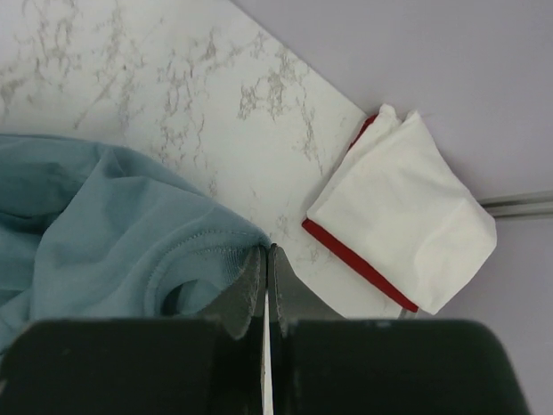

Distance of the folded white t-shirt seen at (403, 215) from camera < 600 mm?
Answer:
Yes
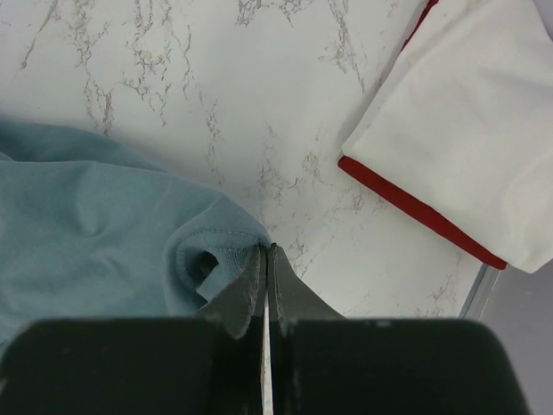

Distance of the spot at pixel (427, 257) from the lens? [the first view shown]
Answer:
Roughly 484 mm.
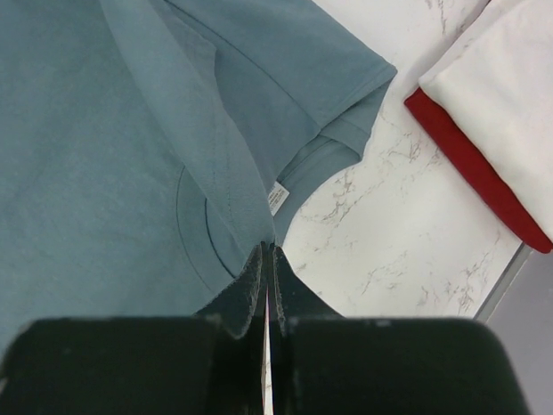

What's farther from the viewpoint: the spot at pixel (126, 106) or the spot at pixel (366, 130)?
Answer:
The spot at pixel (366, 130) is deeper.
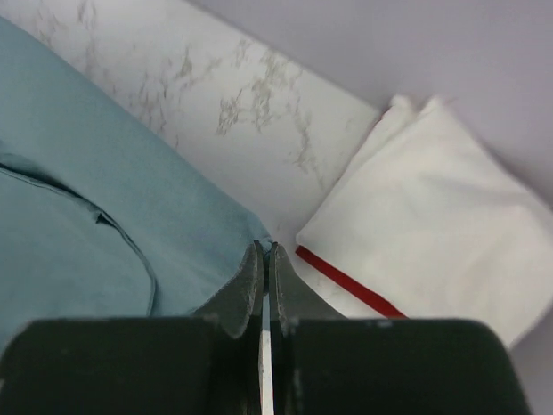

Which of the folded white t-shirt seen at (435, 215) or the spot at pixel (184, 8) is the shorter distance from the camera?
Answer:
It's the folded white t-shirt seen at (435, 215).
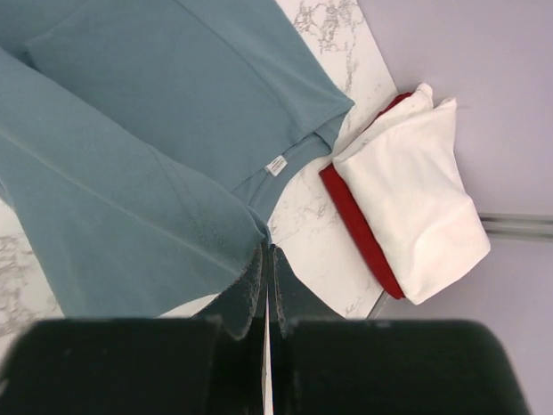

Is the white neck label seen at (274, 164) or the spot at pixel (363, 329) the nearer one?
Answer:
The spot at pixel (363, 329) is closest.
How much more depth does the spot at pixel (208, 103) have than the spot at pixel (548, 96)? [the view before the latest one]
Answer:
The spot at pixel (208, 103) is farther by 114 mm.
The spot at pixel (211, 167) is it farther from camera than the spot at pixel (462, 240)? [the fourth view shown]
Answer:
Yes
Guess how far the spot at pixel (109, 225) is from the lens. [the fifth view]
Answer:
It's 237 mm away.
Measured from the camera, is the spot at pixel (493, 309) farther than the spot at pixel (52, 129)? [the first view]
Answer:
Yes
